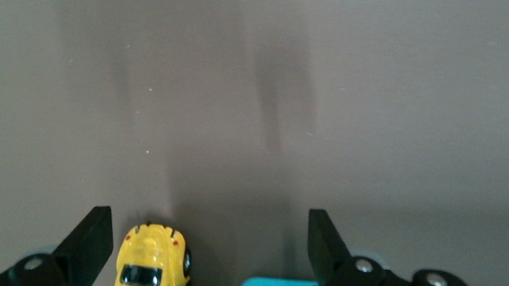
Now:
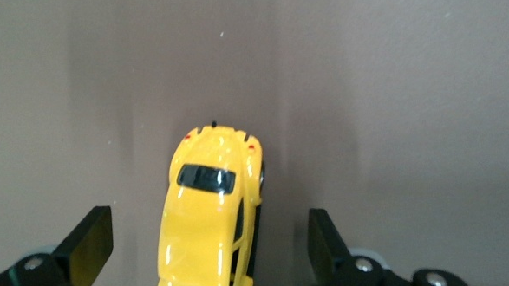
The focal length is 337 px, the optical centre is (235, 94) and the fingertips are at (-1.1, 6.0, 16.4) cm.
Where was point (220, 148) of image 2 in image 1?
[151, 249]
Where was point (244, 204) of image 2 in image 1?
out of view
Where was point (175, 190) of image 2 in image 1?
out of view
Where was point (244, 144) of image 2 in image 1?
[170, 241]
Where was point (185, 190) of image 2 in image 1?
out of view
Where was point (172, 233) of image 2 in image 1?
out of view
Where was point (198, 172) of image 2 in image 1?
[134, 271]
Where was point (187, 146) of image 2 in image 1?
[128, 246]
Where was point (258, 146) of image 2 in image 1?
[182, 241]
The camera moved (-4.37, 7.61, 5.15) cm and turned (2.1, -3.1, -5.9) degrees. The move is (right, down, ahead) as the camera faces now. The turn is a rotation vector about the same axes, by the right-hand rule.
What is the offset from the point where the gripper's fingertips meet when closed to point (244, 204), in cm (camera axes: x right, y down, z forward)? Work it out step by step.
Match in image 1: out of view, so can't triangulate
Depth by eye ≈ 15.0 cm
Right of the camera = (x - centre x) × depth / focal length = (244 - 235) × 15.0 / 337 = 0.4 cm
Down from the camera = (y - centre y) × depth / focal length = (204 - 94) × 15.0 / 337 = 4.9 cm
From the fingertips = (right, down, depth) - fingertips = (0.4, 4.9, 15.0) - (-1.1, 6.0, 16.4) = (1.5, -1.1, -1.4) cm
If I closed now, would that point be between the fingertips? maybe
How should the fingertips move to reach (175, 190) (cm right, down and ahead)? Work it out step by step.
Match in image 1: out of view, so can't triangulate
Depth by eye ≈ 14.8 cm
Right of the camera = (x - centre x) × depth / focal length = (175 - 235) × 14.8 / 337 = -2.6 cm
Down from the camera = (y - centre y) × depth / focal length = (190 - 94) × 14.8 / 337 = 4.2 cm
From the fingertips = (right, down, depth) - fingertips = (-2.6, 4.2, 14.8) - (-1.1, 6.0, 16.4) = (-1.5, -1.8, -1.6) cm
If I closed now, would that point be between the fingertips? no
